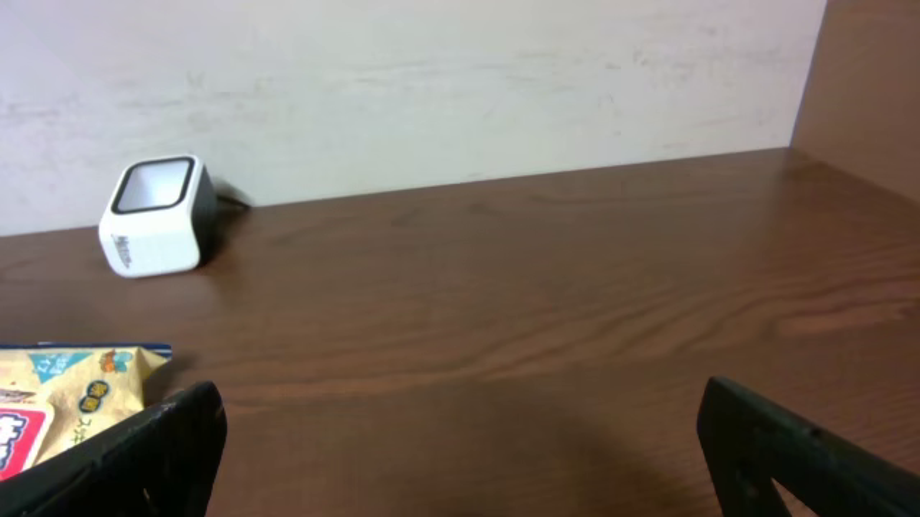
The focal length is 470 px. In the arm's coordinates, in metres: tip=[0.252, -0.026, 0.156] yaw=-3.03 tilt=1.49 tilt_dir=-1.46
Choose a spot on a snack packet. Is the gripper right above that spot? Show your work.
Snack packet: pixel (72, 392)
Where the gripper would land: below the image
Offset right in the image ≈ -0.244 m
Offset up in the image ≈ 0.137 m
Image right, in the arm's axes = (cos(yaw), sin(yaw)) = (cos(-3.03), sin(-3.03)) = (-0.994, -0.111)
Image up, in the arm's axes = (-sin(yaw), cos(yaw)) = (0.111, -0.994)
Move = offset right × image right + offset up × image up = -0.244 × (-0.994, -0.111) + 0.137 × (0.111, -0.994) = (0.258, -0.109) m
Target = tip + move = (0.252, -0.026) + (0.258, -0.109) = (0.510, -0.135) m
Length of the move = √(0.258² + (-0.109)²) = 0.280 m
Lined up (within 0.02 m)? 0.280 ≥ 0.02, so no
